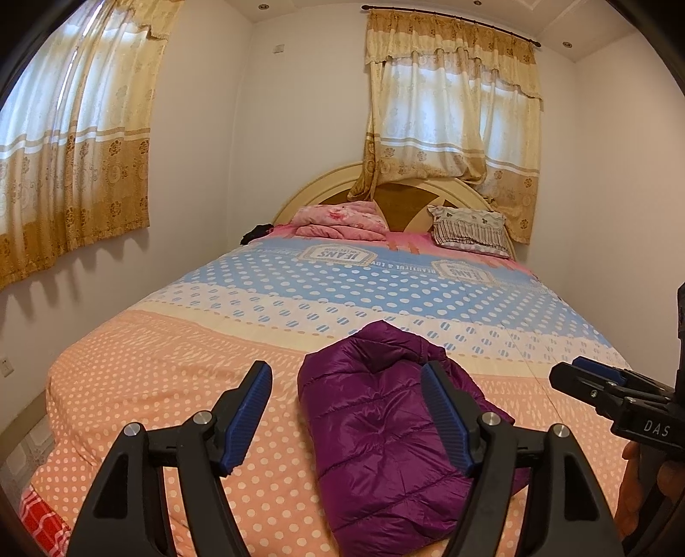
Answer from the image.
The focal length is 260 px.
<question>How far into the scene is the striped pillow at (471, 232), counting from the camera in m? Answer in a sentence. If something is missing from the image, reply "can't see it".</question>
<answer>From where the picture was taken, the striped pillow at (471, 232) is about 1.55 meters away.</answer>
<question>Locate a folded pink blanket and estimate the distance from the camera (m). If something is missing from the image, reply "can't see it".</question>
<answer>(343, 221), 1.47 meters</answer>
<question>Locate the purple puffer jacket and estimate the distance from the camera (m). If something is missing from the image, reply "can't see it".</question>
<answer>(385, 433), 0.24 meters</answer>
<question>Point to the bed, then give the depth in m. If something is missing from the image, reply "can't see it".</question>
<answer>(171, 386), 0.35 meters</answer>
